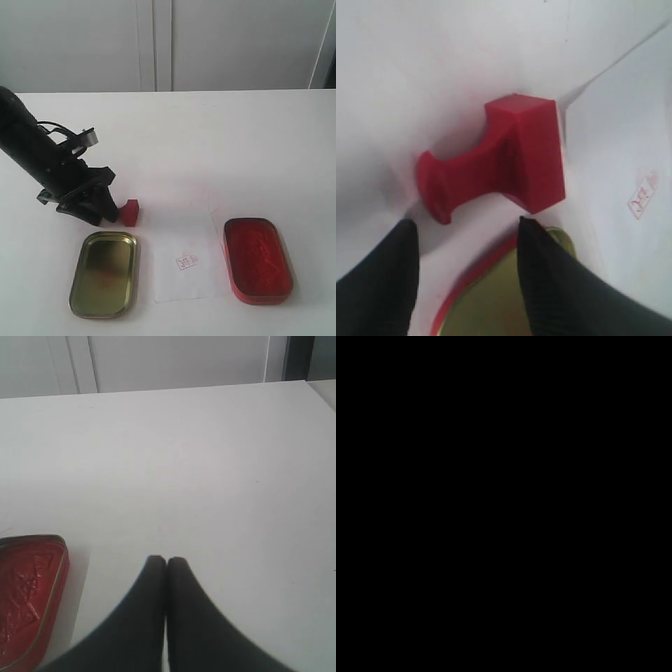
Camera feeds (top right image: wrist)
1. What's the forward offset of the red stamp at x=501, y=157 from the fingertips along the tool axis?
16 millimeters
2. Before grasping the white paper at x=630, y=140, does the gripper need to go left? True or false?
False
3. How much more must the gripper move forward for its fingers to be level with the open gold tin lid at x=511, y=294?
28 millimeters
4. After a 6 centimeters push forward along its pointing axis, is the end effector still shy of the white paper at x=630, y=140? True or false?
True
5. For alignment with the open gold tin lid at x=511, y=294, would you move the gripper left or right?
Right
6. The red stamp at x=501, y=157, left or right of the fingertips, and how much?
Right by 13 millimeters
